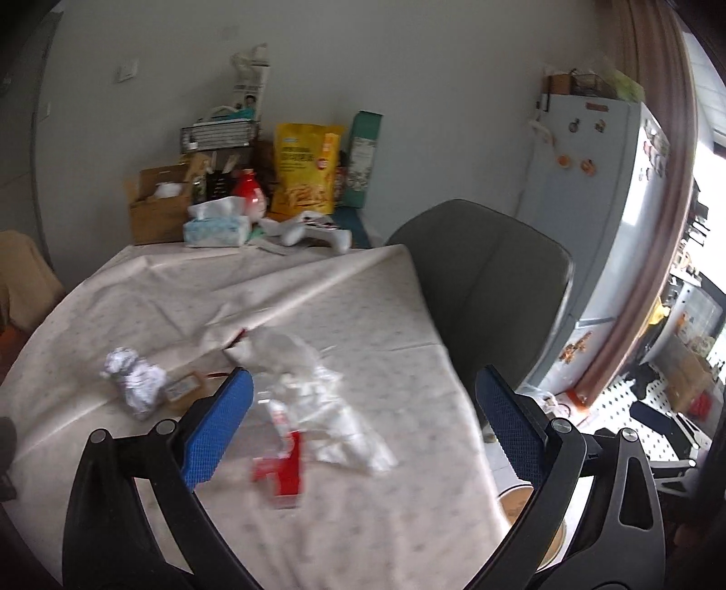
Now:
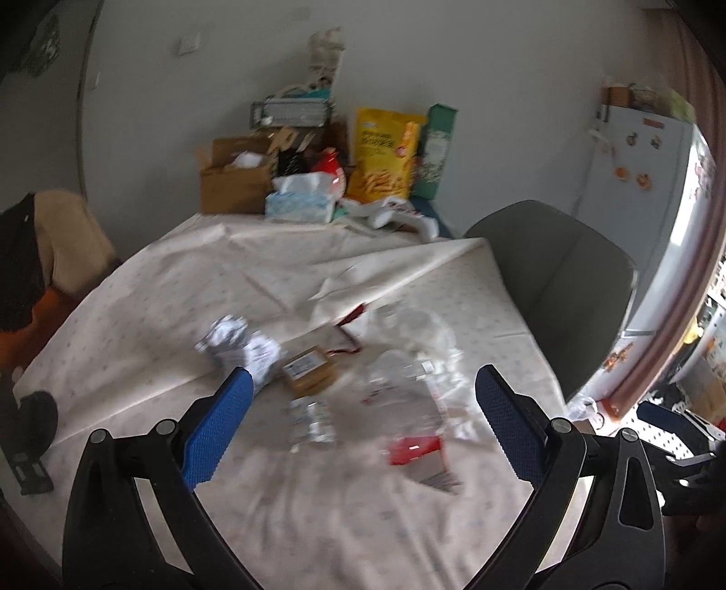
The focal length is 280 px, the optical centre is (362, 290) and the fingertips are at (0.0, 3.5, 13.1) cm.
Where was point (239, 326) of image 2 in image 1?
[130, 356]
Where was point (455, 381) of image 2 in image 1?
[322, 403]
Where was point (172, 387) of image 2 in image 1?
[91, 409]
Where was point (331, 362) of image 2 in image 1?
[204, 385]
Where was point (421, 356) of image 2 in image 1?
[286, 378]
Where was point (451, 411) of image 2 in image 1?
[313, 433]
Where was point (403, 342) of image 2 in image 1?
[271, 364]
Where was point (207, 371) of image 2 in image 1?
[116, 396]
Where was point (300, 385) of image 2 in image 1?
[177, 406]
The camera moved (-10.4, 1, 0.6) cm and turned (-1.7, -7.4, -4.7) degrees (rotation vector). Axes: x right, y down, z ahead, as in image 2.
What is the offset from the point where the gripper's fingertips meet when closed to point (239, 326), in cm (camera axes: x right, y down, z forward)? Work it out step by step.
In image 1: (130, 356)
Lens distortion: too large to triangulate
Estimated depth ~ 23.2 cm
Right of the camera ~ -11.0 cm
Down from the camera ~ 3.2 cm
From the fingertips = (right, down, depth) - fingertips = (-11.0, 3.2, 23.2) - (0.0, 3.5, 13.1) = (-11.0, -0.3, 10.1) cm
Between the fingers? no
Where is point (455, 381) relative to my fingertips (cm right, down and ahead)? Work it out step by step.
In image 1: (322, 403)
Lens distortion: too large to triangulate
Estimated depth ~ 25.1 cm
Right of the camera ~ 9.1 cm
Down from the camera ~ 8.9 cm
From the fingertips = (right, down, depth) - fingertips = (9.1, 8.9, 25.1) - (0.0, 3.5, 13.1) = (9.1, 5.4, 12.0) cm
Between the fingers? no
